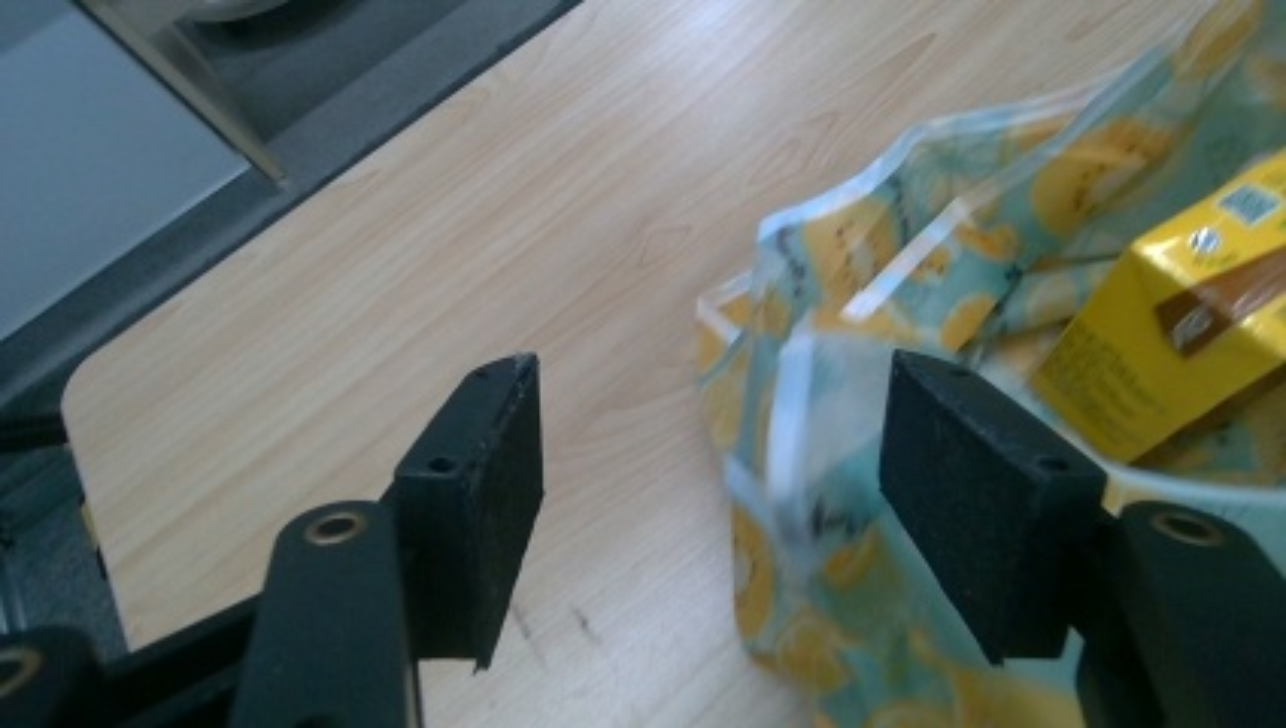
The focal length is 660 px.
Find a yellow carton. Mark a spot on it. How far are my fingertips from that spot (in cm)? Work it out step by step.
Where the fingertips would meet: at (699, 408), depth ≈ 11.4 cm
Yellow carton: at (1172, 341), depth ≈ 16.6 cm
Forward = object depth − fingertip depth = 16.6 − 11.4 = 5.2 cm
Right of the fingertips ≈ 12.5 cm
Down from the fingertips ≈ -1.3 cm
Distance = √(forward² + right² + down²) = √(5.2² + 12.5² + (-1.3)²) = 13.6 cm
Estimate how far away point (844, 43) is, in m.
0.36
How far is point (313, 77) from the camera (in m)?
1.47
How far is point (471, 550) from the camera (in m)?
0.07
